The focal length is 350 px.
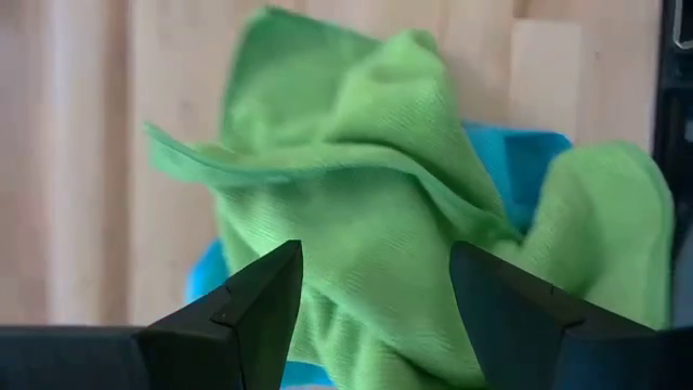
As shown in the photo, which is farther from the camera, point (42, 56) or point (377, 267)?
point (42, 56)

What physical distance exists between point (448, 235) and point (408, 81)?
0.07 m

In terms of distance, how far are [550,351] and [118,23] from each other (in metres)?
0.24

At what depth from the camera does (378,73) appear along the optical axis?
0.17 meters

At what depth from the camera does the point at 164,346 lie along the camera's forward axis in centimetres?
3.7

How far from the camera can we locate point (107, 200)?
19.9 centimetres

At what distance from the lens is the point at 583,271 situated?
5.99 inches

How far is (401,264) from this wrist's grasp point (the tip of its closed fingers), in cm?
3.9

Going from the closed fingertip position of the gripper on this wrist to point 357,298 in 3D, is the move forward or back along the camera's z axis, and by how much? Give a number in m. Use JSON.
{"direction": "forward", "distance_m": 0.029}

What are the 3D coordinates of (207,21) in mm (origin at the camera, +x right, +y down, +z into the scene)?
(-80, -100, 197)

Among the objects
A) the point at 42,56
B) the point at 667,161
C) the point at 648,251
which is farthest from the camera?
the point at 667,161

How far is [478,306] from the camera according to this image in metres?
0.09

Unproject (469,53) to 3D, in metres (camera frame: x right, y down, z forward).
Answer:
(0.073, -0.087, 0.211)

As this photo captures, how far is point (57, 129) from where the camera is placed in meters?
0.19

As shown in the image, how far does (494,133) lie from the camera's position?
172 millimetres

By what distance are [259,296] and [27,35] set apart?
227 millimetres

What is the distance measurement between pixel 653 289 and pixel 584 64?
14.5cm

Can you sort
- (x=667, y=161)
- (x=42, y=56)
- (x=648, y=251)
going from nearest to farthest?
(x=648, y=251)
(x=42, y=56)
(x=667, y=161)

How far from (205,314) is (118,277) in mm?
180

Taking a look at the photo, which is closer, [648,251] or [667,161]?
[648,251]

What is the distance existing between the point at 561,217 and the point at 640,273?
0.118ft

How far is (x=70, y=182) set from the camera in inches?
7.74

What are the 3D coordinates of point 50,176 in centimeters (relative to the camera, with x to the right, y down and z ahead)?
(-16.8, -1.2, 19.5)

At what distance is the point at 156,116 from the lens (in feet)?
0.65

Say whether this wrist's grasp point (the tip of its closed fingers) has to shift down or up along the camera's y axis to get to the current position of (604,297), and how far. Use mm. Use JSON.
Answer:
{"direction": "down", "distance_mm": 23}

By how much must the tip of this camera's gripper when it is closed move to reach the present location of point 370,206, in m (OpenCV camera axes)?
(0.000, -0.015, 0.044)

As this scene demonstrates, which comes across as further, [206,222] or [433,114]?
[206,222]
